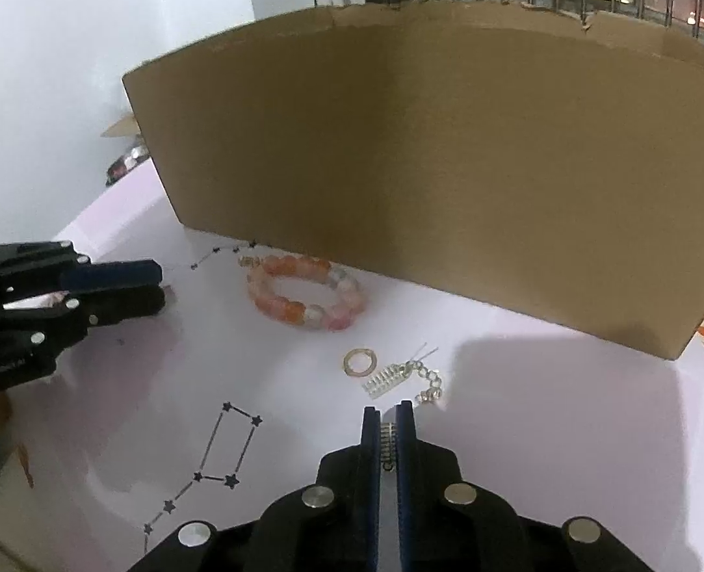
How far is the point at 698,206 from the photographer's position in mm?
88

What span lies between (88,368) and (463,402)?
197 millimetres

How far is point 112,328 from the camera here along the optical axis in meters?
0.206

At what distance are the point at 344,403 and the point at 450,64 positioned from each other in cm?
12.6

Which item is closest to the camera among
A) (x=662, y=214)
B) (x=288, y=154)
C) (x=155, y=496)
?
(x=662, y=214)

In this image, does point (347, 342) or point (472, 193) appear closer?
point (472, 193)

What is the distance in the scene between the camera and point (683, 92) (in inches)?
2.76

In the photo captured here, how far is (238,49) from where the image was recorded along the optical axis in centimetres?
13.8

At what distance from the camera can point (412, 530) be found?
6.9 cm

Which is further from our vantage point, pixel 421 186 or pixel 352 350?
pixel 352 350

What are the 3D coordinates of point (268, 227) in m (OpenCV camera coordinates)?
(-0.046, -0.032, 0.216)

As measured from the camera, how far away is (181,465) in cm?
14.0

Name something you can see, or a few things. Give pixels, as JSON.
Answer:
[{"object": "spring-like charm", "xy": [387, 444]}]

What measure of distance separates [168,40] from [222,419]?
5.901 ft

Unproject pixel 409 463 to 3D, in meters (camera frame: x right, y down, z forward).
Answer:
(0.014, 0.043, 0.090)

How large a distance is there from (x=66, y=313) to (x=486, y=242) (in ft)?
0.625

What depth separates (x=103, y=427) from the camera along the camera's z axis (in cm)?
15.7

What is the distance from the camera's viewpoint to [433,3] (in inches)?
10.57
